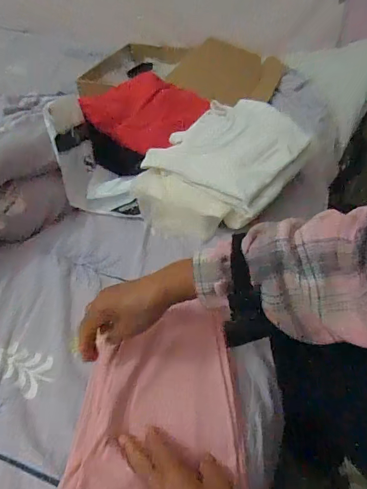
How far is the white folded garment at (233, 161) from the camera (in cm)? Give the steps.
Edges: (152, 226), (293, 119)
Real size ≈ 36.8 cm
Size in pixels = √((293 - 152)² + (226 - 119)²) = 177 px
Focal length ≈ 370 px
Depth = focal length × real size / size in pixels = 370 × 36.8 / 177 = 76.9 cm
